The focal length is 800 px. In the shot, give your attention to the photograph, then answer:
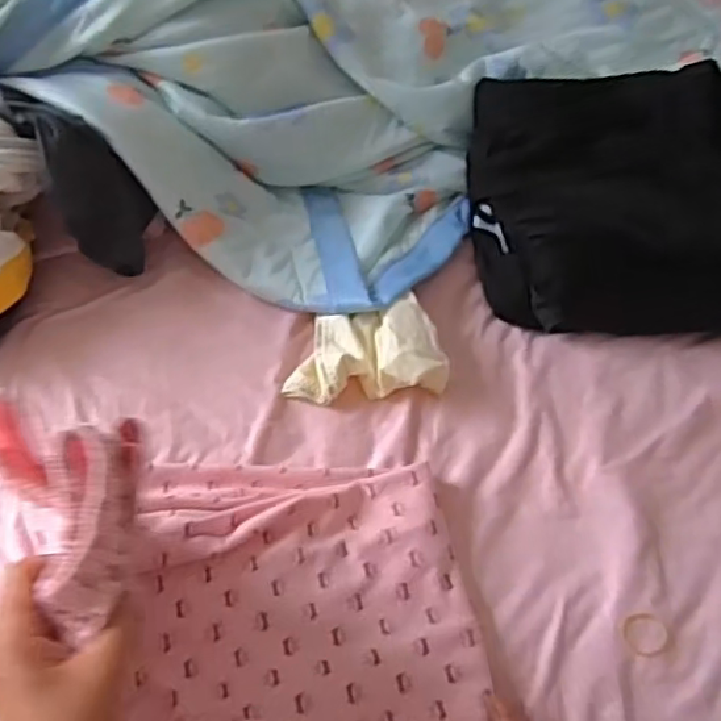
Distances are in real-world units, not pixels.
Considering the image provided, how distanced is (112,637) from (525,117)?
0.625 meters

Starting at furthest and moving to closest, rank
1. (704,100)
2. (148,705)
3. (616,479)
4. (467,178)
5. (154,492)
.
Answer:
1. (467,178)
2. (704,100)
3. (616,479)
4. (154,492)
5. (148,705)

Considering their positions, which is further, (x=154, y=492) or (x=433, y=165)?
(x=433, y=165)

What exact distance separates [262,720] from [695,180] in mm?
572

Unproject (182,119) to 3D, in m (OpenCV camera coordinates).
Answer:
(-0.170, -0.230, 0.743)

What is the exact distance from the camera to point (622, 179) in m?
0.754

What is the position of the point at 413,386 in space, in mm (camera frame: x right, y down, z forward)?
(44, 22, 710)

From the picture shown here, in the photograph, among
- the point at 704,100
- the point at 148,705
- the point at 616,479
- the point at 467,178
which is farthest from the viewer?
the point at 467,178

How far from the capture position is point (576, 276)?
746 mm

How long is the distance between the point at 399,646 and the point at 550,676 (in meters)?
0.112

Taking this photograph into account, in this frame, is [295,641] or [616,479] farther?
[616,479]

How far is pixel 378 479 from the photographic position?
641mm

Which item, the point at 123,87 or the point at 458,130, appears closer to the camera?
the point at 123,87

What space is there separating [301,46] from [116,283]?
300 millimetres

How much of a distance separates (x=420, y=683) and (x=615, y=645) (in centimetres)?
14.9

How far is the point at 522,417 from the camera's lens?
718 millimetres

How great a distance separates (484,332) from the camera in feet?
2.523

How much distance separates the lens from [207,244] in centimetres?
72.8

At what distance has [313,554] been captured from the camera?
1.964 feet

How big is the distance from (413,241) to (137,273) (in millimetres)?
268

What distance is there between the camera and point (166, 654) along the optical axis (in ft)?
1.799

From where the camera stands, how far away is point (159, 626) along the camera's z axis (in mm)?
556

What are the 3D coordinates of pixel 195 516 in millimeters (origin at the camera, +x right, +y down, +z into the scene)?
(-126, 119, 602)
